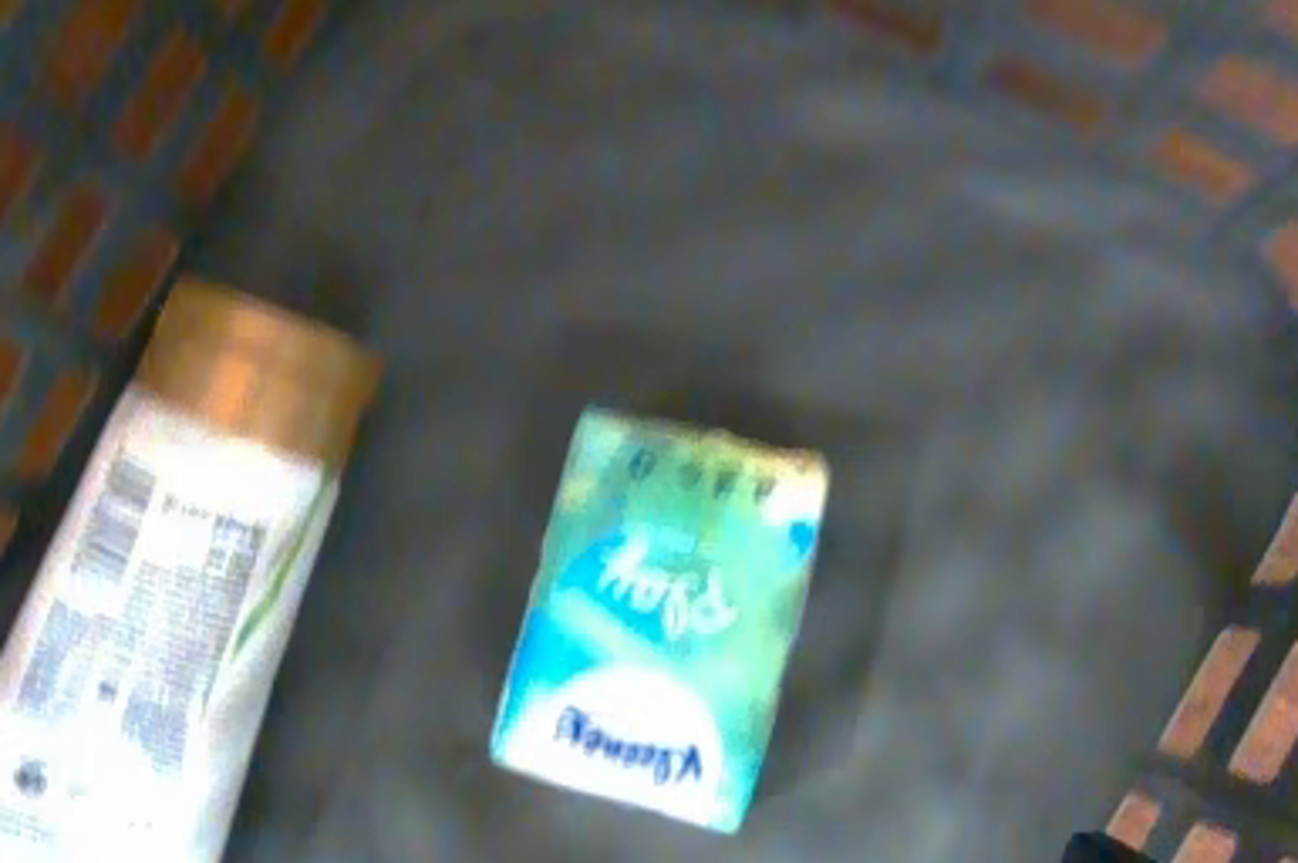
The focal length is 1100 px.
1. How wide is the teal pack where the fingers would close on it?
[A] 7.9 cm
[B] 5.3 cm
[B]
2. What is the true 3D distance from the teal pack at pixel x=659, y=621 to the white tube at pixel x=146, y=648?
[A] 32.1 cm
[B] 15.3 cm
[C] 22.2 cm
[D] 10.6 cm
[D]
3. Camera-to-teal pack range?
[A] 21.8 cm
[B] 36.3 cm
[A]
4. Compute the real length of the teal pack.
[A] 3.9 cm
[B] 15.2 cm
[C] 7.7 cm
[D] 29.8 cm
[C]
5. I want to know how far the white tube is from the camera.
[A] 22.7 cm
[B] 9.4 cm
[C] 35.3 cm
[D] 14.6 cm
[A]
